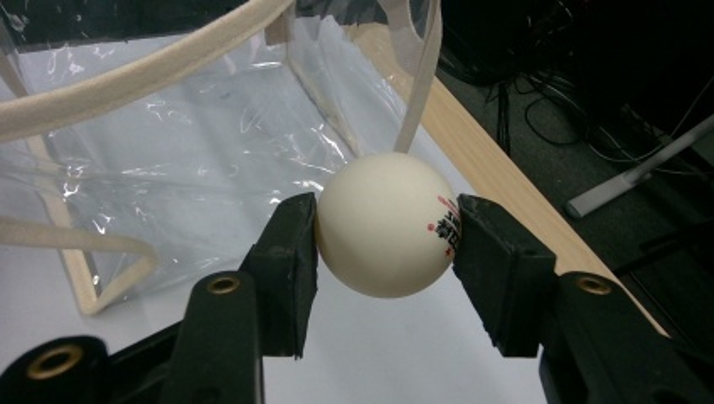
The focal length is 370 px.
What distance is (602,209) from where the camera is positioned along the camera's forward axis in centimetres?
131.4

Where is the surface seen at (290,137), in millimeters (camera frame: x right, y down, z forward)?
(-63, -62, 353)

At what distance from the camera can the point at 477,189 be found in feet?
1.304

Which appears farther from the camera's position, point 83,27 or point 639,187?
point 639,187

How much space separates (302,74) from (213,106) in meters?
0.106

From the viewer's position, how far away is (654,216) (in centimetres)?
135.4

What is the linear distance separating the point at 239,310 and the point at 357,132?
0.328 meters

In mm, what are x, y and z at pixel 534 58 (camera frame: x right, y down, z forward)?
(796, -641, 1625)

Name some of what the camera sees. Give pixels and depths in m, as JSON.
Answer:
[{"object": "bag", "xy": [169, 159], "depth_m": 0.311}, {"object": "white ball", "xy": [388, 223], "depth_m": 0.080}]

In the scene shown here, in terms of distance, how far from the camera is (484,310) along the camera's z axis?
3.17 inches

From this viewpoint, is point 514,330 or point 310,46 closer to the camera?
point 514,330

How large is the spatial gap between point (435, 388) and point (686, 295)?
55.71 inches

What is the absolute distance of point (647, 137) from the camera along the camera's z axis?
5.032 feet

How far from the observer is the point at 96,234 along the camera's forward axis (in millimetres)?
172

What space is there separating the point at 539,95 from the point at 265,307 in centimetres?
180.9

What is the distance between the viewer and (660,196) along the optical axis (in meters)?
1.421

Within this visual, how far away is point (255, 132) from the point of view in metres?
0.347

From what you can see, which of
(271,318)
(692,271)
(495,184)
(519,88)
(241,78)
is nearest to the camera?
(271,318)
